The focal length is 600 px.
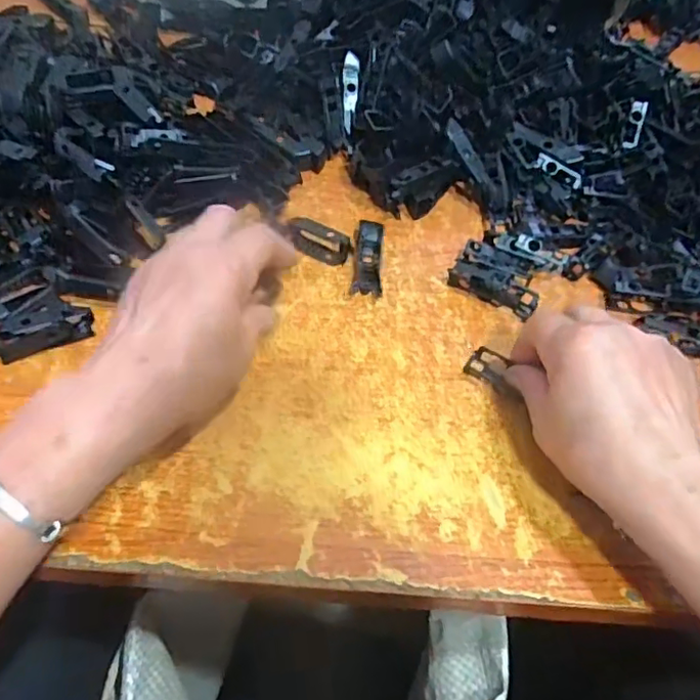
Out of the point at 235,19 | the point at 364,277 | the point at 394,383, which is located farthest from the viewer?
the point at 235,19

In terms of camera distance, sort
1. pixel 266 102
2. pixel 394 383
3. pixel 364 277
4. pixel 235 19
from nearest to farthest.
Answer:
1. pixel 394 383
2. pixel 364 277
3. pixel 266 102
4. pixel 235 19

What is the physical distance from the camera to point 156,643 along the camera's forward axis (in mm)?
382

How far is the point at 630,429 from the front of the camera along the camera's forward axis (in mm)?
270

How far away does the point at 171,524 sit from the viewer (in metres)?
0.300

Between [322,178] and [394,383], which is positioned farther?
[322,178]

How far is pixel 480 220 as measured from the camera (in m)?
0.460

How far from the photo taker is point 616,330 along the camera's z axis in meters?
0.292

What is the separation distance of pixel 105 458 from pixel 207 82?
0.391m

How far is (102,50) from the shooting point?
549 millimetres

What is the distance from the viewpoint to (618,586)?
0.984ft

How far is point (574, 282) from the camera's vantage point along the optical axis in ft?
1.402

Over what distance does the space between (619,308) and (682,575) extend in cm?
21.0

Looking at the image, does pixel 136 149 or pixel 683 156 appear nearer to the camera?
pixel 136 149

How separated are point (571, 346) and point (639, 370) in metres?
0.033

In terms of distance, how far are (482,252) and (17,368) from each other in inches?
12.17

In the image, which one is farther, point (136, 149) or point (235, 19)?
point (235, 19)

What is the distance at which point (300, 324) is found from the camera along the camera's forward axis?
384 millimetres

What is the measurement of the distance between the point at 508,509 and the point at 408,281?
16.9 cm

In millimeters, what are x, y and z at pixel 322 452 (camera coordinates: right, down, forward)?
(-15, 57, 331)

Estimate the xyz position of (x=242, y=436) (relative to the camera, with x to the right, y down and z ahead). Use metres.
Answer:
(-0.060, 0.048, 0.332)

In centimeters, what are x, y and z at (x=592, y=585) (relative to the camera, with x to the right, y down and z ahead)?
(12.3, 11.9, 30.1)

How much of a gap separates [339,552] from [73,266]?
248mm
